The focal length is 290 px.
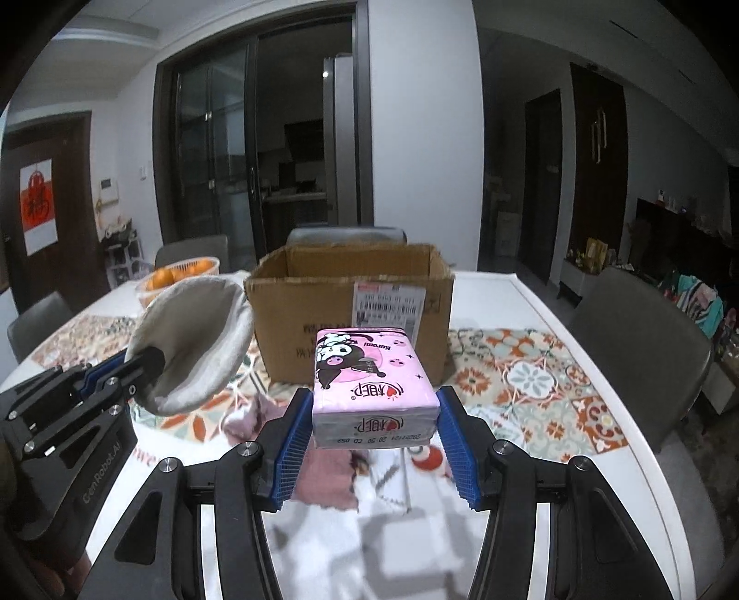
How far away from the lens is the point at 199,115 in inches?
50.21

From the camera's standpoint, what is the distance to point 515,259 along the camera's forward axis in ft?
10.800

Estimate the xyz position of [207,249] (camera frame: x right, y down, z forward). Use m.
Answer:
(-0.561, -0.233, 0.823)

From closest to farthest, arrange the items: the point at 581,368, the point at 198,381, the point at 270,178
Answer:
the point at 198,381, the point at 581,368, the point at 270,178

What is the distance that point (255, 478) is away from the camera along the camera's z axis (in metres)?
0.067

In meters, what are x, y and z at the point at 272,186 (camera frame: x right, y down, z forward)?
(-1.384, -1.808, 3.438)

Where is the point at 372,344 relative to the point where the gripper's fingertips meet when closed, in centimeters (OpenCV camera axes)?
(-0.1, -2.4, 1.2)

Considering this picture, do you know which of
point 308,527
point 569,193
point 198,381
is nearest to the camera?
point 198,381

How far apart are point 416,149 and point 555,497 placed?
1518mm

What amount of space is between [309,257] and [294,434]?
0.364 metres

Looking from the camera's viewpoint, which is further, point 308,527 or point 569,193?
point 569,193

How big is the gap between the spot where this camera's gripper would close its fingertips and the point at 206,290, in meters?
0.120

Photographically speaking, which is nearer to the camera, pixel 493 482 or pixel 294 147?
pixel 493 482

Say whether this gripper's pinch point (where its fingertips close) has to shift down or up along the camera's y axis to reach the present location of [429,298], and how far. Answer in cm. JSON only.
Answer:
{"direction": "up", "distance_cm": 5.6}

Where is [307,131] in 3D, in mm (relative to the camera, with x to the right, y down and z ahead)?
(-841, -2362, 2984)

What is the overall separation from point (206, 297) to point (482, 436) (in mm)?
166

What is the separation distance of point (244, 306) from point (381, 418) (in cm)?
11.5

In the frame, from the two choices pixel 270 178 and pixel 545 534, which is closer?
pixel 545 534

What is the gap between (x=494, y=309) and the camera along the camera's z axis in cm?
54.3

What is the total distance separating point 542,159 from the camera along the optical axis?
2.367 metres

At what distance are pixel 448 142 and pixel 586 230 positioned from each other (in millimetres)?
1684

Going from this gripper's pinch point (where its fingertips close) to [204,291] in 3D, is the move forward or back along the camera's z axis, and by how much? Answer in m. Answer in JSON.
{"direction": "forward", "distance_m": 0.024}

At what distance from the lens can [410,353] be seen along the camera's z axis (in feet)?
0.446

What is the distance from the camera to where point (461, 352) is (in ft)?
1.377

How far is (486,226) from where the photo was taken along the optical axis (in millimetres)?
3311

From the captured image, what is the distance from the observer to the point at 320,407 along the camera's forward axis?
0.102 m

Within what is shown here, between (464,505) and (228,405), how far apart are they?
301mm
